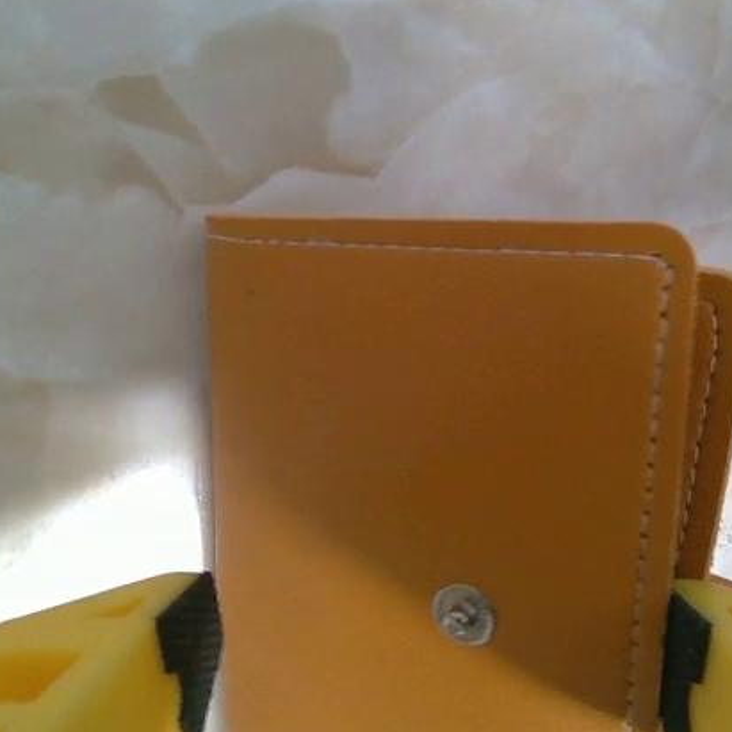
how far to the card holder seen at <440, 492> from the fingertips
The gap is 0.6in.
